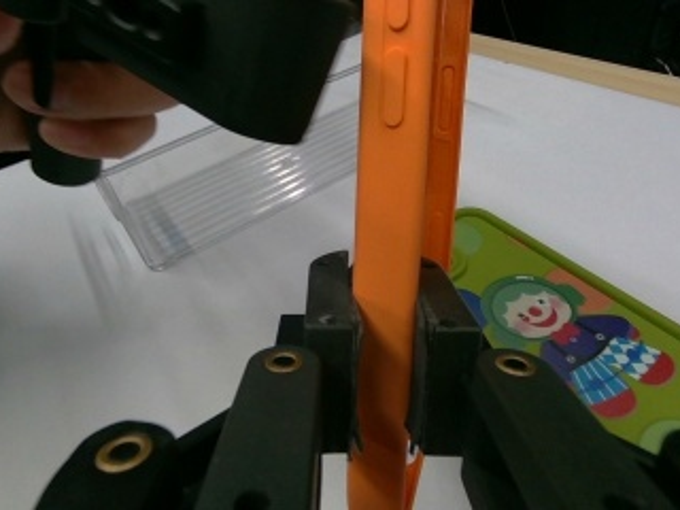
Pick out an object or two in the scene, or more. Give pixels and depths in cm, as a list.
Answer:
- green phone case [600,328]: 19.9 cm
- orange phone case [396,213]: 6.8 cm

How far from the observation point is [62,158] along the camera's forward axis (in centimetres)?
15.9

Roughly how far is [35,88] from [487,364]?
0.113 meters

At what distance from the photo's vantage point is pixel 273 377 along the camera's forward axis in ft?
0.199

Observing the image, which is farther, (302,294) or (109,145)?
(302,294)

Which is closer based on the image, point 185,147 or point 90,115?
point 90,115

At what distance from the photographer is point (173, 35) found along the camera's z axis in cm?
6.4

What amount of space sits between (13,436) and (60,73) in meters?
0.185

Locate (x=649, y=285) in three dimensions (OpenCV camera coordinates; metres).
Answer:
(0.149, 0.015, 0.226)

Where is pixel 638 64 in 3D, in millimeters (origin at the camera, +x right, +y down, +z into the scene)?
(781, -499, 1223)

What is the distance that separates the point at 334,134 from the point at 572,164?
18.0cm

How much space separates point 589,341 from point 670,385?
31mm

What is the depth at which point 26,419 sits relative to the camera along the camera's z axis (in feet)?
0.719

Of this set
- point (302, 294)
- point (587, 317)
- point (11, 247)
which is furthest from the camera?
point (11, 247)

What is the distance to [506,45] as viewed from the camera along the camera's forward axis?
1.558ft

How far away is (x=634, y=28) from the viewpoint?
1.191 metres

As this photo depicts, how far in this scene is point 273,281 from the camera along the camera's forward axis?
26.5 cm

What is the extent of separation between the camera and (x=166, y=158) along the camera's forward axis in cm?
39.8
